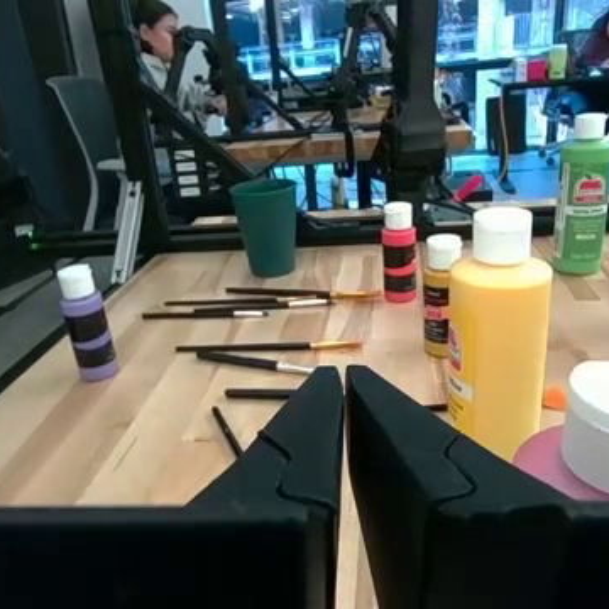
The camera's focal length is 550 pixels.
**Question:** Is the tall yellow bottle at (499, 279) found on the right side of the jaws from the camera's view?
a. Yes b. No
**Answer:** a.

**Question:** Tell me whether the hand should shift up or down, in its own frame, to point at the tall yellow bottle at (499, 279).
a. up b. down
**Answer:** b.

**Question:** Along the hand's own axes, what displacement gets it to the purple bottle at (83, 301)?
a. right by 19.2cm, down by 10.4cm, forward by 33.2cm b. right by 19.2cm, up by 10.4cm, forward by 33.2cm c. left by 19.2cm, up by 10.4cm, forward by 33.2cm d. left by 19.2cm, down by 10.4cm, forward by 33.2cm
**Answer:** d.

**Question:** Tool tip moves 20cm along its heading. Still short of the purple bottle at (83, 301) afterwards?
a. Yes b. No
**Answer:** a.

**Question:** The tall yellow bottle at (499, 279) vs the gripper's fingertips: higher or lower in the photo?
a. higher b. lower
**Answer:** a.

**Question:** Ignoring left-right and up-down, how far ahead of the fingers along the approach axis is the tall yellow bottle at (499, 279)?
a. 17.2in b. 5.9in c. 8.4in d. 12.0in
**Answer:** b.

